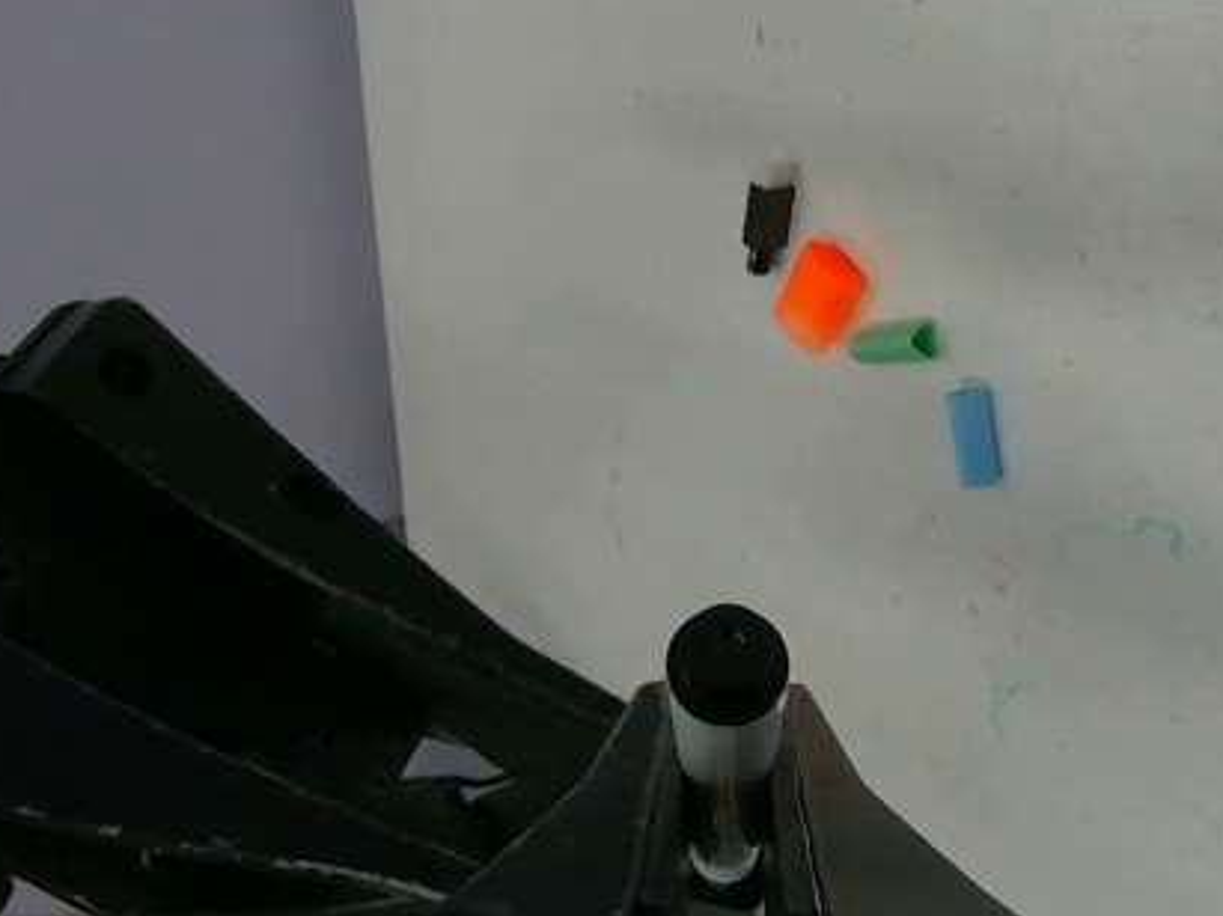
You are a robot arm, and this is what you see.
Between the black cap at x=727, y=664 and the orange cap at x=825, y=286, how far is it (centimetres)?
I'd say 28.3 centimetres.
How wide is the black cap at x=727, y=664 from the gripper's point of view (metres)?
Something like 0.012 metres.
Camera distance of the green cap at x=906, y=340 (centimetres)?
Approximately 36.9 centimetres.
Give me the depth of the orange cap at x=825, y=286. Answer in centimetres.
Depth: 39.0 centimetres.
